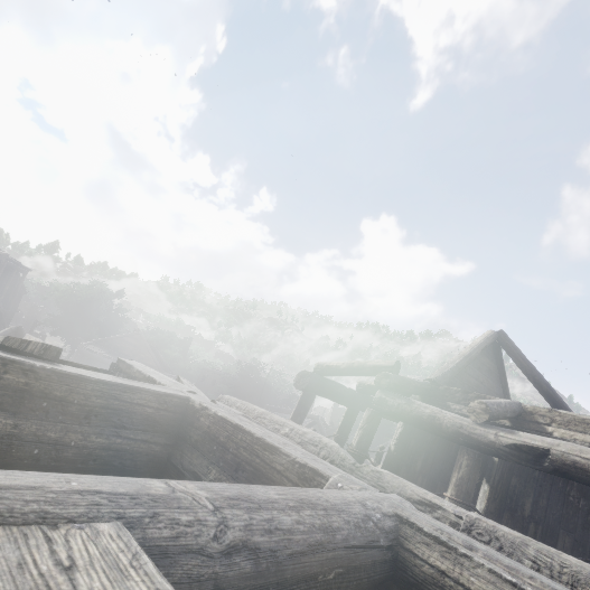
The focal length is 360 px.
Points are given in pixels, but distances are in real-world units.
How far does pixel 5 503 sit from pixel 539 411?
10.3m

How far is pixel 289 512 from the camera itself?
4.95 ft

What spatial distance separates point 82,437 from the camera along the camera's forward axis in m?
3.09

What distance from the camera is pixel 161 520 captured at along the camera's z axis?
1055mm

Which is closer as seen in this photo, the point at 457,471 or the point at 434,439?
the point at 457,471

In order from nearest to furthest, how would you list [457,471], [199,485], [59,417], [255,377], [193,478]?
[199,485]
[59,417]
[193,478]
[457,471]
[255,377]

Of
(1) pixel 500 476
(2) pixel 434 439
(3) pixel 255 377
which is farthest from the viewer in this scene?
(3) pixel 255 377

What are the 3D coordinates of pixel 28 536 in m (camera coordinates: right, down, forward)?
(-0.58, 0.52, 0.76)

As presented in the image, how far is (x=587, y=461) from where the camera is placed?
6.00m

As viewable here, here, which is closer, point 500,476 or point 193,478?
point 193,478

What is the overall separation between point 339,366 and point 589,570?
706 cm

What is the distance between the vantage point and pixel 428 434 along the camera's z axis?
9914mm

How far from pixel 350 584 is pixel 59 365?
2.88m

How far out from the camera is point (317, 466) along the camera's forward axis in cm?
272

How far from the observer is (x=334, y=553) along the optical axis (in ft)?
5.23

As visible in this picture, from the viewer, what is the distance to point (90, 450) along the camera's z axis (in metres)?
3.14

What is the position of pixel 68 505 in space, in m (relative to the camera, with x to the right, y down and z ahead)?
(-0.57, 0.53, 0.90)

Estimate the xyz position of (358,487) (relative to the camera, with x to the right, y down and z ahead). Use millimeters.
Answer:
(415, 1282, 2453)

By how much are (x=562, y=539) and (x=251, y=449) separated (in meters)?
7.92

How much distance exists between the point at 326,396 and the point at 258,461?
27.1 feet

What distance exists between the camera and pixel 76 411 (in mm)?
3079

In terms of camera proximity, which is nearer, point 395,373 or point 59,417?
point 59,417

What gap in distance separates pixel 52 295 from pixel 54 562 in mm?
54636
